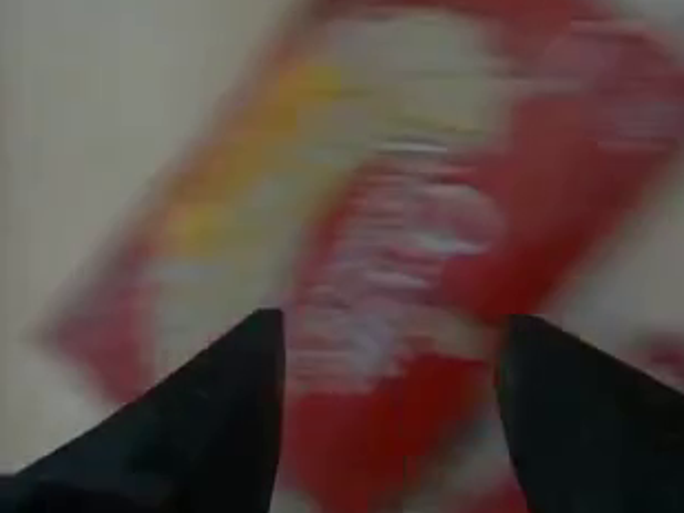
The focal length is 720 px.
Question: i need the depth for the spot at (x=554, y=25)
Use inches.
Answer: 7.3 in

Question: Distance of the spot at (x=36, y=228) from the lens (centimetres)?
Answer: 23.4 cm

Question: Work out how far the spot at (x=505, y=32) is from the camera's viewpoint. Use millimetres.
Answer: 189 mm

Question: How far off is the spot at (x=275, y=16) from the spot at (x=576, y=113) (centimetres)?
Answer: 9.6 cm

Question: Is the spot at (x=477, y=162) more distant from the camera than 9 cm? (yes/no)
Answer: Yes

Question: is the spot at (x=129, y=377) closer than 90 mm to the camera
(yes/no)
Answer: No

